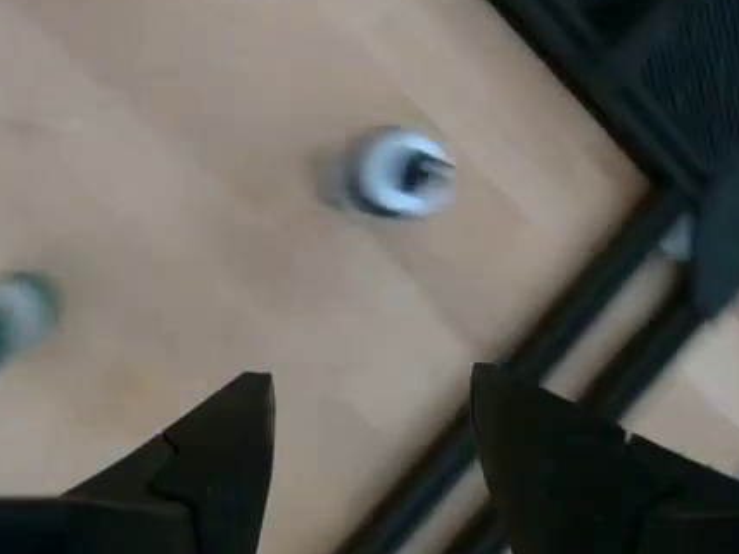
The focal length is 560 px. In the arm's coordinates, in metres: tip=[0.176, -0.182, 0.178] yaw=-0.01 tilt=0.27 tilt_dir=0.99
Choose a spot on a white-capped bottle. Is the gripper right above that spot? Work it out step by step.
White-capped bottle: at (403, 171)
Going straight down, the gripper lands at: (293, 280)
Gap right in the image ≈ 0.030 m
Gap up in the image ≈ 0.048 m
Image right, in the arm's axes = (cos(yaw), sin(yaw)) = (cos(-0.01), sin(-0.01)) = (1.000, -0.010)
Image up, in the arm's axes = (-sin(yaw), cos(yaw)) = (0.010, 1.000)
Move = gap right * image right + gap up * image up = 0.030 * (1.000, -0.010) + 0.048 * (0.010, 1.000) = (0.030, 0.048) m
New position = tip + move = (0.176, -0.182) + (0.030, 0.048) = (0.206, -0.134) m
Length of the move = sqrt(0.030^2 + 0.048^2) = 0.057 m
Lined up (within 0.02 m)? 0.057 >= 0.02, so no
